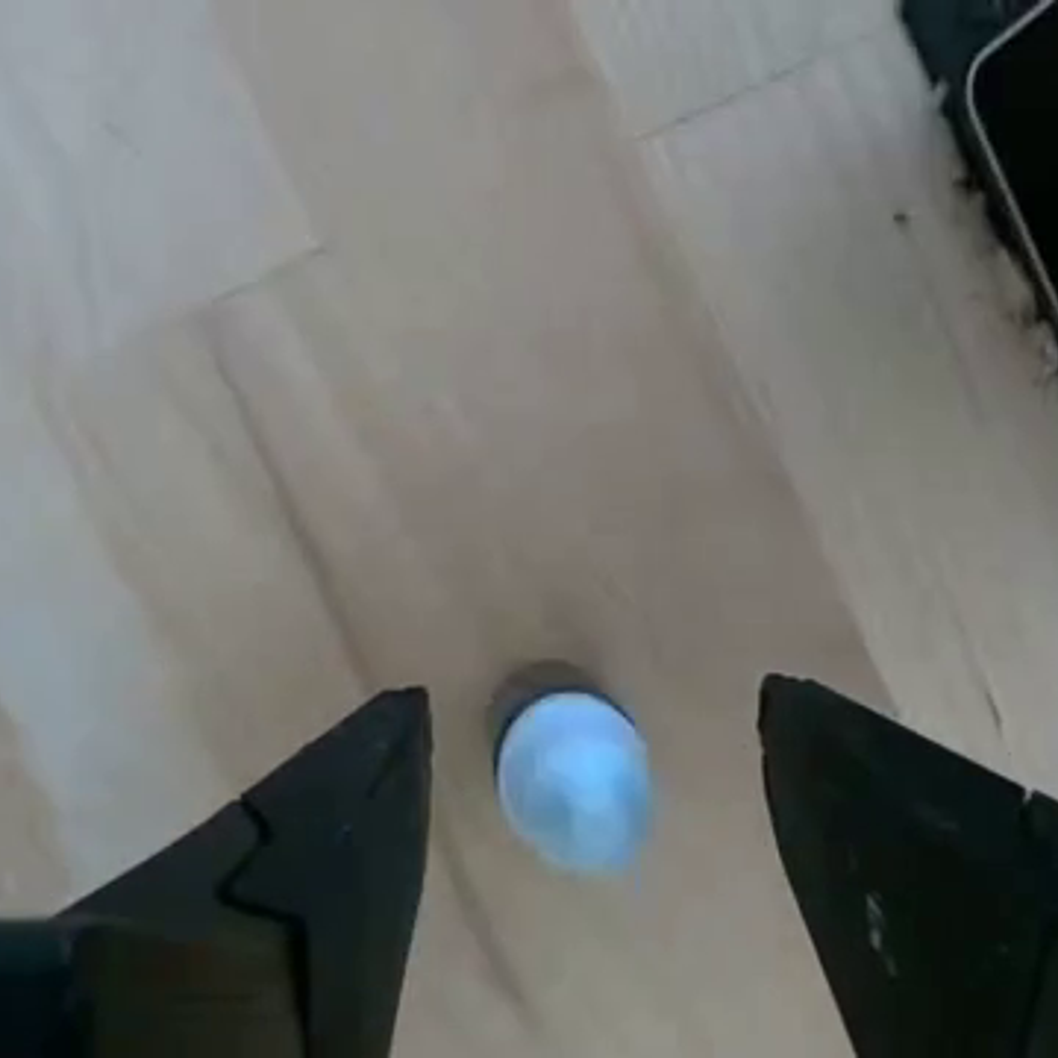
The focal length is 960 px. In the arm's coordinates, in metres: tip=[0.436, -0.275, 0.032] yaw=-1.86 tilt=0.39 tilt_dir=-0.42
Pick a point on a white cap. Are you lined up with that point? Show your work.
White cap: at (589, 818)
Spot straight below the gripper: (560, 678)
Error right in the picture ≈ -0.001 m
Error up in the picture ≈ -0.012 m
Picture right, in the arm's axes = (cos(yaw), sin(yaw)) = (cos(-1.86), sin(-1.86)) = (-0.285, -0.958)
Picture up, in the arm's axes = (-sin(yaw), cos(yaw)) = (0.958, -0.285)
Move = error right × picture right + error up × picture up = -0.001 × (-0.285, -0.958) + (-0.012) × (0.958, -0.285) = (-0.011, 0.004) m
New position = tip + move = (0.436, -0.275) + (-0.011, 0.004) = (0.425, -0.271) m
Length of the move = √((-0.011)² + 0.004²) = 0.012 m
Lined up (within 0.02 m)? 0.012 < 0.02, so yes
